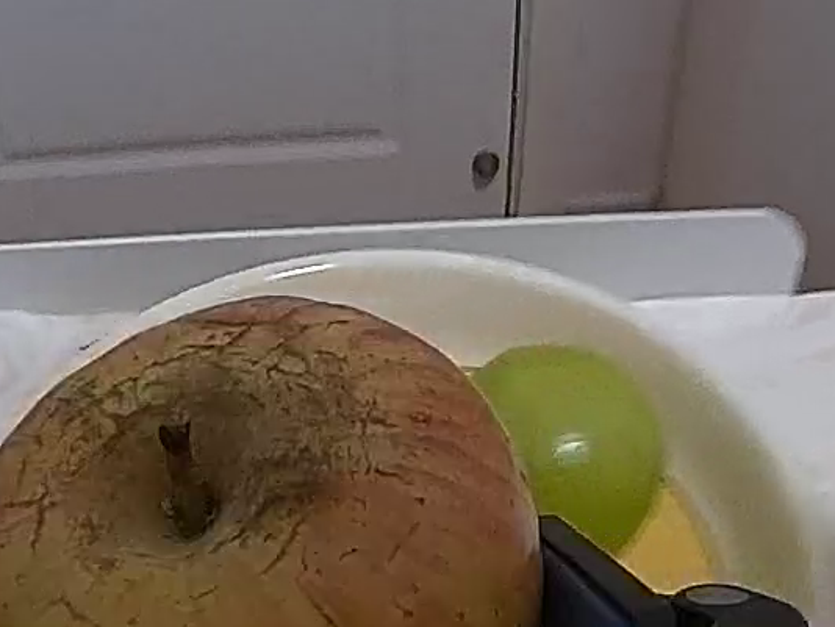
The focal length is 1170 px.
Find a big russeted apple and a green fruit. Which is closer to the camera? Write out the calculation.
Big russeted apple: at (247, 585), depth ≈ 11.0 cm
Green fruit: at (577, 463), depth ≈ 24.8 cm
Comparison: 11.0 < 24.8
Closer to the camera: big russeted apple
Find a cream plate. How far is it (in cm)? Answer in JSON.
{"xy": [734, 429], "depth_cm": 27.2}
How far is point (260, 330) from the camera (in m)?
0.14
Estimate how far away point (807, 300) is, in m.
0.34
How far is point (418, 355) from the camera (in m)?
0.13
